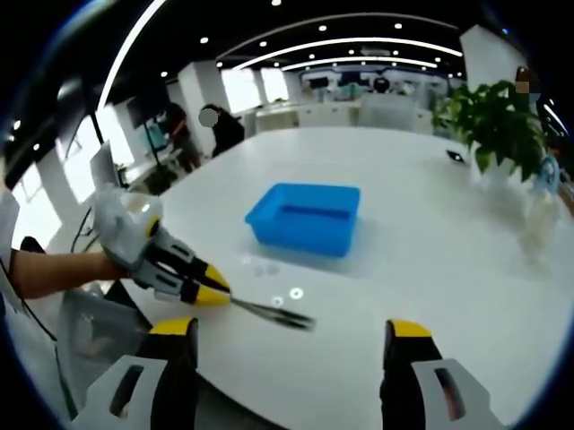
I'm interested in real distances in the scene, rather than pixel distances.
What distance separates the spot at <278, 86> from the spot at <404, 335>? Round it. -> 673 cm.
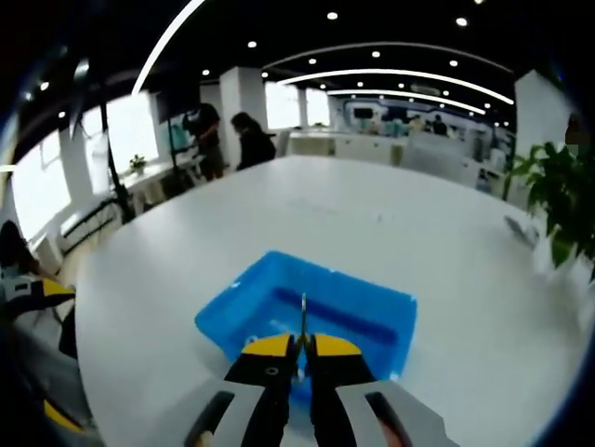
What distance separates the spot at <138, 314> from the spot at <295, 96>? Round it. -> 610 cm.
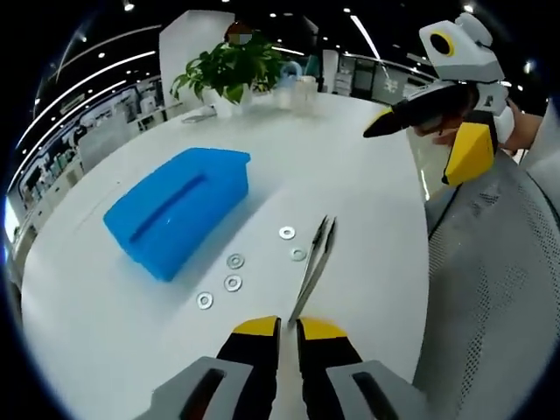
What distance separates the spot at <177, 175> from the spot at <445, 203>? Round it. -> 40 cm.
